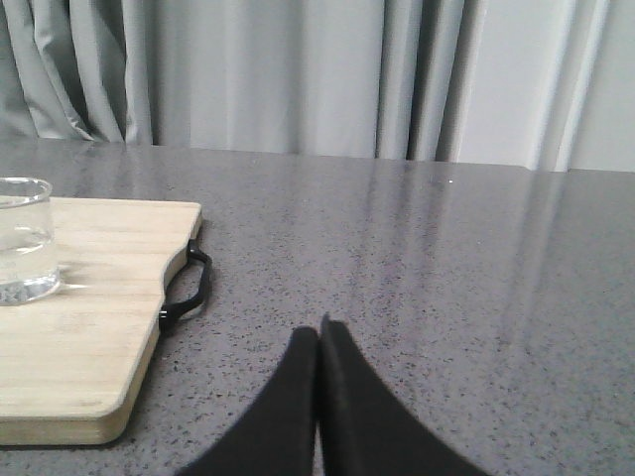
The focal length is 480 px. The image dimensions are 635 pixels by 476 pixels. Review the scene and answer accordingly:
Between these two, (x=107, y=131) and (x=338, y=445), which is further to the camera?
(x=107, y=131)

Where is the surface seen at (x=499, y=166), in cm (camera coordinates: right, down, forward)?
(28.9, -9.9, 78.8)

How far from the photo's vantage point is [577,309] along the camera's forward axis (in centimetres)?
35.8

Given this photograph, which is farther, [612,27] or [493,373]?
[612,27]

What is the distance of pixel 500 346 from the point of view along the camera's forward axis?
0.306 meters

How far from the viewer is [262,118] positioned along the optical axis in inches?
29.81

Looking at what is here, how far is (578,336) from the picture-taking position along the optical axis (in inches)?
12.75

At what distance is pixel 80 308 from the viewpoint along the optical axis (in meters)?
0.275

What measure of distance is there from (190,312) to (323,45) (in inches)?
20.82

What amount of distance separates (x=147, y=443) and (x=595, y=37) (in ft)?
2.525

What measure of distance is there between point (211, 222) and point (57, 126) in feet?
1.404

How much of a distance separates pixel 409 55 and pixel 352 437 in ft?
2.363

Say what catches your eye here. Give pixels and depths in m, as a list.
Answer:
- black handle (188, 287): 0.347 m

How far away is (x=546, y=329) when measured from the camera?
329mm

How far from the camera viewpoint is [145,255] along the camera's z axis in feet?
1.141

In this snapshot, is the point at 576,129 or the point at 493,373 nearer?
the point at 493,373

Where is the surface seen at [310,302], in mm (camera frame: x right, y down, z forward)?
(-7, 53, 339)

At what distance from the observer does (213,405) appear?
9.31 inches
